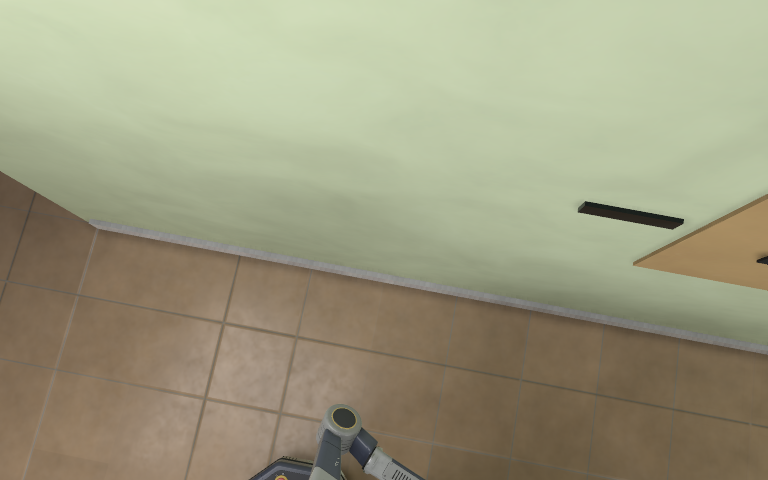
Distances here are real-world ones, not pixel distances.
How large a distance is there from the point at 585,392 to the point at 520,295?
482 millimetres

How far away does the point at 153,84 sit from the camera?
115.4 cm

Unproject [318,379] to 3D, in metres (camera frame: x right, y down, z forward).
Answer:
(-0.257, 0.547, 2.554)

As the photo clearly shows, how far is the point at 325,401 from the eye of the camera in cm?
253.6

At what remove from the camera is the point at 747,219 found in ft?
4.00

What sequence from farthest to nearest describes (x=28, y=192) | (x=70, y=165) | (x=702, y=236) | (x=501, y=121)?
(x=28, y=192), (x=70, y=165), (x=702, y=236), (x=501, y=121)

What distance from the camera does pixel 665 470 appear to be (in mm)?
2487

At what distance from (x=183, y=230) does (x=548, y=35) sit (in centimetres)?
195.4

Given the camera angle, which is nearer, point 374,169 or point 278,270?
point 374,169

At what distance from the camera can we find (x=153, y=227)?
2.53 m

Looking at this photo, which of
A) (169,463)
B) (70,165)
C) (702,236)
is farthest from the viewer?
(169,463)

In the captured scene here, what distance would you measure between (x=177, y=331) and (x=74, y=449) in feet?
1.89

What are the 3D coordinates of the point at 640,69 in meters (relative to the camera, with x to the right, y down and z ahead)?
(0.321, -0.213, 0.815)

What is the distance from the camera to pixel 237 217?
207.5cm

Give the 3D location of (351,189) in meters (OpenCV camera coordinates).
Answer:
(-0.077, -0.120, 1.546)

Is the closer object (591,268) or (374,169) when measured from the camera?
(374,169)

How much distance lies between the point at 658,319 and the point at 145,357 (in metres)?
1.97

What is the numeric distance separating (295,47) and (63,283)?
6.942ft

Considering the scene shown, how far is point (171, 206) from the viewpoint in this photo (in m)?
2.10

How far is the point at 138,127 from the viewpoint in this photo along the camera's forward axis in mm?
1399

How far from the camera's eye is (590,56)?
80.8 centimetres

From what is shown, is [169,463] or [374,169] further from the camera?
[169,463]

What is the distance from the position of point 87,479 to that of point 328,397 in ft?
3.13
